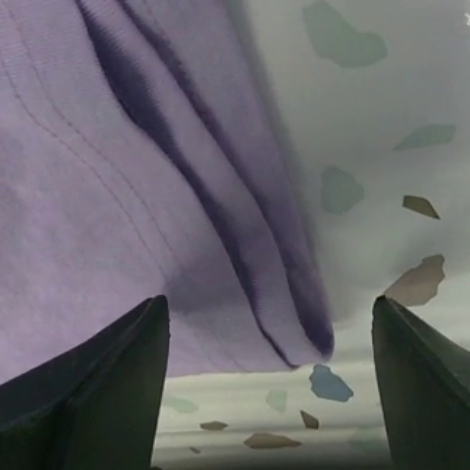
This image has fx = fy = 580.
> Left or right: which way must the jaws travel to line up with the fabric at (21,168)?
left
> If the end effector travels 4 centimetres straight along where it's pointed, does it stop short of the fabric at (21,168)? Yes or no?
no
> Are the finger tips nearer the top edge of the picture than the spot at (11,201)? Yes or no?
no
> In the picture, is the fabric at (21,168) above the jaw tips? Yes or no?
yes
